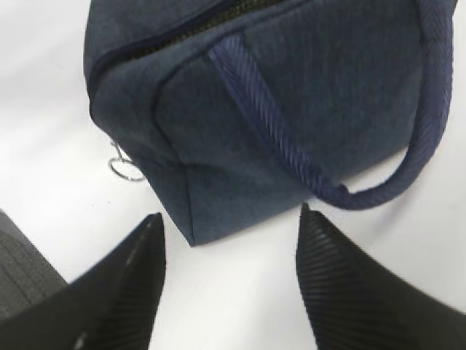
Estimate the left/right move needed to align the gripper with the looped handle at (235, 65). Give it in mm.
Answer: right by 3 mm
Estimate the left/right move needed to align the gripper with the zipper. Give it in mm.
Answer: left by 45 mm
In the approach direction, what's the distance between the fingertips and the looped handle at (235, 65)? Give it in mm.
Answer: 56 mm
